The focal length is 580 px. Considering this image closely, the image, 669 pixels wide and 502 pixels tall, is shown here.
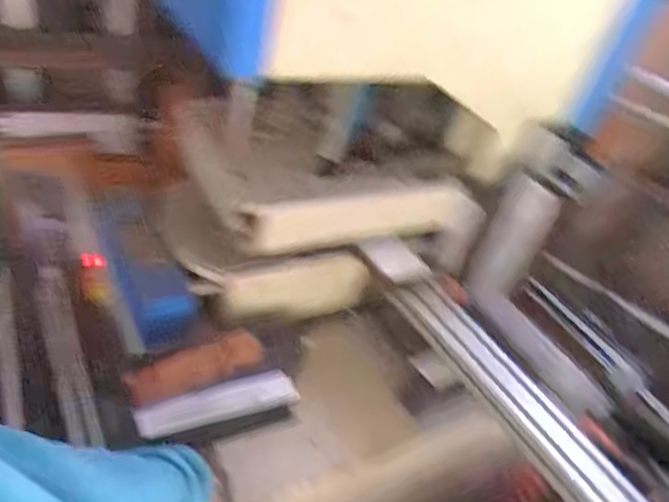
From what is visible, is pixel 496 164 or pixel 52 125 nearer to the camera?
pixel 496 164

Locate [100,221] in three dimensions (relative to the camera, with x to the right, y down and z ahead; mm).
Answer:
(-618, -79, 1509)

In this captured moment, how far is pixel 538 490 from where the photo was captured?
1070 millimetres

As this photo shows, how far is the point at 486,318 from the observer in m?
1.068

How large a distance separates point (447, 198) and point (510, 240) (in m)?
0.131

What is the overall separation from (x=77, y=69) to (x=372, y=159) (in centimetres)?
71.0

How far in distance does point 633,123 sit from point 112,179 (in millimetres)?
1310

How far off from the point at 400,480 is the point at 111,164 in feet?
3.099

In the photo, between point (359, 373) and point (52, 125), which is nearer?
point (359, 373)

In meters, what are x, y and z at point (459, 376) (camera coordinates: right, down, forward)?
(0.205, 0.206, 0.957)

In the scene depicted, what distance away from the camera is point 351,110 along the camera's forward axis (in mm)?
951

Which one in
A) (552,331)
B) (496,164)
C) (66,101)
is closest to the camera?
(552,331)

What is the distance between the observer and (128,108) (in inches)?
51.97

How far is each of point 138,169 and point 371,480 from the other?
855mm

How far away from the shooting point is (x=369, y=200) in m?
0.957

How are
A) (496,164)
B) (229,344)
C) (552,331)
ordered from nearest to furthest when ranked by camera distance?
(229,344), (552,331), (496,164)

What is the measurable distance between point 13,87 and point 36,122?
180 millimetres

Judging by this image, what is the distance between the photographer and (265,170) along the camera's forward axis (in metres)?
1.102

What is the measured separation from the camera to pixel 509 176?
3.412ft

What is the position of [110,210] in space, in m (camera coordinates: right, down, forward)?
(-0.564, -0.101, 1.441)

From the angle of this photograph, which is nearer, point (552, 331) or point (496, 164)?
point (552, 331)

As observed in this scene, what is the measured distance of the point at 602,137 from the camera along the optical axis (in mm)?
1517

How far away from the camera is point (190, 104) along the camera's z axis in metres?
1.056
